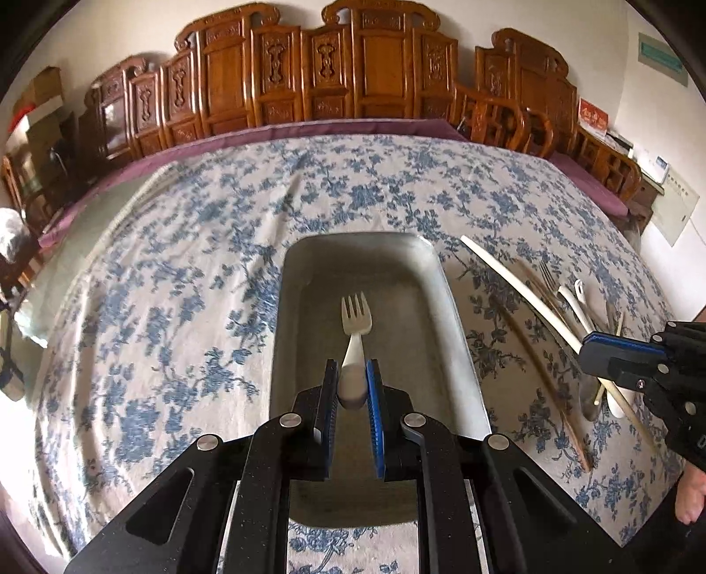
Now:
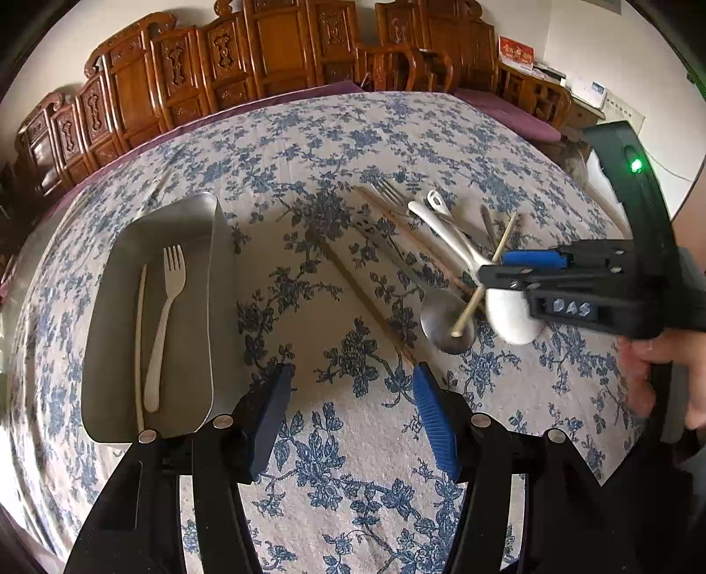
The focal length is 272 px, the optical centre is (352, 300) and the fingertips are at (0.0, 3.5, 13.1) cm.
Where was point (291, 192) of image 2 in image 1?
[463, 249]
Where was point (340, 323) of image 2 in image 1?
[527, 392]
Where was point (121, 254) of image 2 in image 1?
[290, 270]
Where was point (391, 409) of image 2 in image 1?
[556, 461]
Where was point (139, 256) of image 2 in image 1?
[299, 276]
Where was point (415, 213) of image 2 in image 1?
[565, 298]
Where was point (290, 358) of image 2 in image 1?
[493, 421]
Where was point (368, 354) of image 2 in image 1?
[546, 419]
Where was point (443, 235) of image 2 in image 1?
[583, 321]
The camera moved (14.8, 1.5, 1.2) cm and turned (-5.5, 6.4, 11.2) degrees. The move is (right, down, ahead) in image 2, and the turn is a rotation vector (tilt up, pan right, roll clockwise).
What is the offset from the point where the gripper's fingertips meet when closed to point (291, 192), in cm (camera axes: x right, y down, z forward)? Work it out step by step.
Same point in image 1: (463, 249)
Lens distortion: too large to triangulate
Depth by eye ≈ 28.6 cm
Right of the camera ≈ -7.0 cm
Down from the camera ≈ -12.3 cm
Offset = (right, down, depth) − fingertips = (-7.0, -12.3, 28.6) − (0.0, 3.5, 13.1) = (-7.0, -15.8, 15.5) cm
Between the fingers? no
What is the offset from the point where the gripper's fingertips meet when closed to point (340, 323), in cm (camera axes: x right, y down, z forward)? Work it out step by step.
Same point in image 1: (527, 392)
Lens distortion: too large to triangulate
Depth by eye ≈ 19.8 cm
Right of the camera = (x − centre x) × depth ÷ focal length = (340 − 352) × 19.8 ÷ 272 = -0.9 cm
Down from the camera = (y − centre y) × depth ÷ focal length = (323 − 300) × 19.8 ÷ 272 = 1.7 cm
Offset = (right, down, depth) − fingertips = (-0.9, 1.7, 19.8) − (0.0, 3.5, 13.1) = (-0.9, -1.8, 6.7) cm
Between the fingers? no
